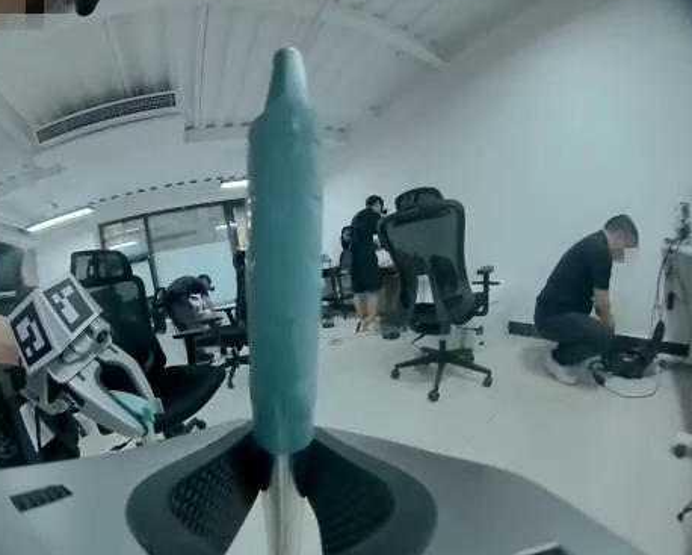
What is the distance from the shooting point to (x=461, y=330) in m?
1.716

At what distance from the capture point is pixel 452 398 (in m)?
1.228

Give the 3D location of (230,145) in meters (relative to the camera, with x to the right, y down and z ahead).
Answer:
(-1.510, -1.924, 2.772)

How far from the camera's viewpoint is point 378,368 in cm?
176.6

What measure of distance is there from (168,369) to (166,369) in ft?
0.047

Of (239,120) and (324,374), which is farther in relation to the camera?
(239,120)

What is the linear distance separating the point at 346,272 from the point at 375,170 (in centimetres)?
151.2

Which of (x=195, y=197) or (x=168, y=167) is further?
(x=195, y=197)

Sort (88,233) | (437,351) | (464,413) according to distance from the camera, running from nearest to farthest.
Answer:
(464,413)
(437,351)
(88,233)

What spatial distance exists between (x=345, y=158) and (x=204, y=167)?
2250mm

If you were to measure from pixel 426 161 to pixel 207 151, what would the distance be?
2834 mm

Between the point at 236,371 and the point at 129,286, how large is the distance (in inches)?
54.58

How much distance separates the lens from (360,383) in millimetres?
1554

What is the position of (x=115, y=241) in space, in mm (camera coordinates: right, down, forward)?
(-4113, -855, 2864)

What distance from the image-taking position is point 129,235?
3.018 meters

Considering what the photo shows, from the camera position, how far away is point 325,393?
1443 millimetres

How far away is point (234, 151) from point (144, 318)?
3022 millimetres

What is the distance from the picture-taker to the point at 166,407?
55.7 cm

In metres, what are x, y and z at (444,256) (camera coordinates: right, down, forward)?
(0.550, -0.123, 1.284)

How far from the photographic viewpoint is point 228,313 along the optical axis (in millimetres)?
2094

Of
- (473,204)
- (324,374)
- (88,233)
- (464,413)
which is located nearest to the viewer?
(464,413)

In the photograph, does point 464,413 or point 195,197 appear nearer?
point 464,413

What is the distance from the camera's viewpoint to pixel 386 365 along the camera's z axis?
1804 mm
